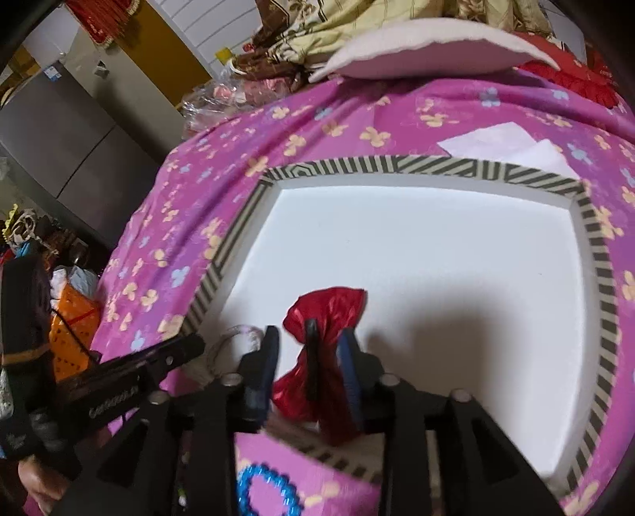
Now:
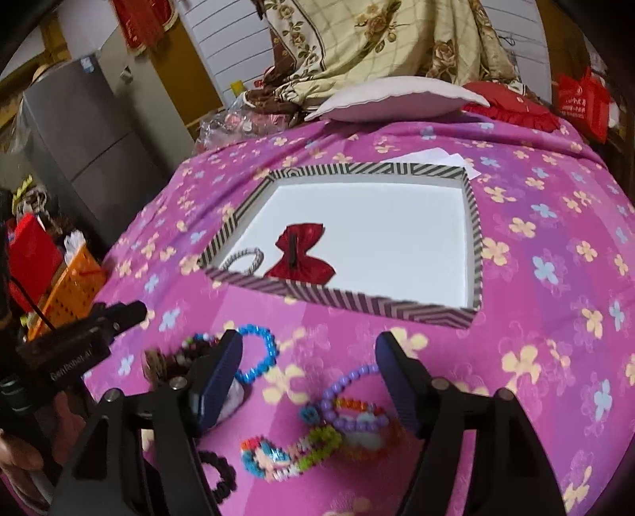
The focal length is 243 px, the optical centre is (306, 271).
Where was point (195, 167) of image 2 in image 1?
[181, 159]
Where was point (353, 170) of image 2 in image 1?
[404, 167]
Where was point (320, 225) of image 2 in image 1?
[359, 291]
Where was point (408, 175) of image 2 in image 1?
[498, 182]
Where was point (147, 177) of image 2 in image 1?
[142, 170]
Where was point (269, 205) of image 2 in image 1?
[269, 228]
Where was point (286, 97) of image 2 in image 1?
[282, 57]
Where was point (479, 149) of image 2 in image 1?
[559, 129]
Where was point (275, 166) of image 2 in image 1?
[275, 152]
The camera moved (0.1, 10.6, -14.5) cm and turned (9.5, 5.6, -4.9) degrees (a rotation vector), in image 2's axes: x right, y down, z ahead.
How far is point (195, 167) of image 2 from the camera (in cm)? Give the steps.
In image 1: (181, 159)
Lens distortion: too large to triangulate
Depth by eye: about 71.9 cm
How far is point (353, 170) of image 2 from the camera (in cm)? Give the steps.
In image 1: (404, 167)
Lens distortion: too large to triangulate
Depth by eye: about 35.3 cm
